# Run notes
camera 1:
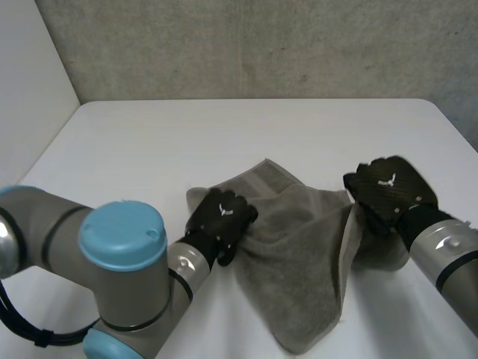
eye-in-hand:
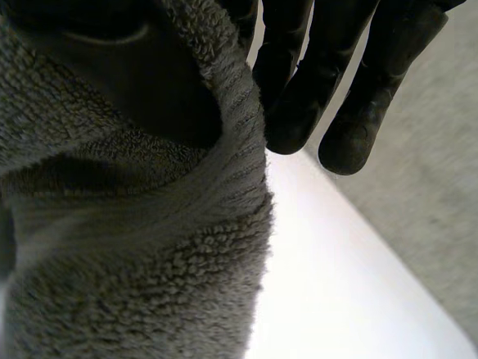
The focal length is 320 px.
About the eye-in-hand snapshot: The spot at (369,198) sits 0.689 metres from the camera.
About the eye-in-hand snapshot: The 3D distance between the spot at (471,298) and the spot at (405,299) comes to 0.193 metres.
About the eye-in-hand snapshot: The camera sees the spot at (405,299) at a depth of 0.537 metres.
